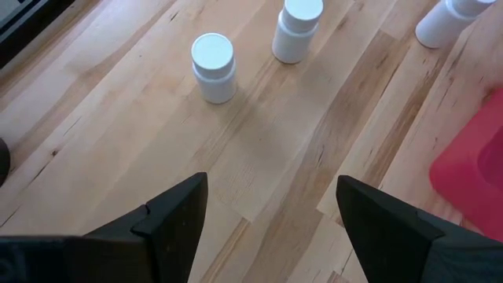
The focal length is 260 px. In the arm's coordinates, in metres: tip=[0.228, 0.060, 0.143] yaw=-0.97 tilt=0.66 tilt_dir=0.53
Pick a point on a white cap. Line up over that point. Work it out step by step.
White cap: at (212, 46)
Spot straight below the gripper: (256, 210)
Offset right in the picture ≈ -0.041 m
Offset up in the picture ≈ 0.128 m
Picture right, in the arm's axes = (cos(yaw), sin(yaw)) = (cos(-0.97), sin(-0.97)) = (0.565, -0.825)
Picture up, in the arm's axes = (-sin(yaw), cos(yaw)) = (0.825, 0.565)
Move = offset right * picture right + offset up * picture up = -0.041 * (0.565, -0.825) + 0.128 * (0.825, 0.565) = (0.082, 0.106) m
Goal = tip + move = (0.228, 0.060) + (0.082, 0.106) = (0.310, 0.166) m
Distance to move = sqrt(0.082^2 + 0.106^2) = 0.134 m
Lined up already (within 0.02 m)? 0.134 >= 0.02, so no
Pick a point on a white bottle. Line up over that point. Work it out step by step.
White bottle: at (301, 12)
Spot straight below the gripper: (256, 210)
Offset right in the picture ≈ 0.037 m
Offset up in the picture ≈ 0.167 m
Picture right, in the arm's axes = (cos(yaw), sin(yaw)) = (cos(-0.97), sin(-0.97)) = (0.565, -0.825)
Picture up, in the arm's axes = (-sin(yaw), cos(yaw)) = (0.825, 0.565)
Move = offset right * picture right + offset up * picture up = 0.037 * (0.565, -0.825) + 0.167 * (0.825, 0.565) = (0.159, 0.064) m
Goal = tip + move = (0.228, 0.060) + (0.159, 0.064) = (0.387, 0.124) m
Distance to move = sqrt(0.159^2 + 0.064^2) = 0.171 m
Lined up already (within 0.02 m)? 0.171 >= 0.02, so no
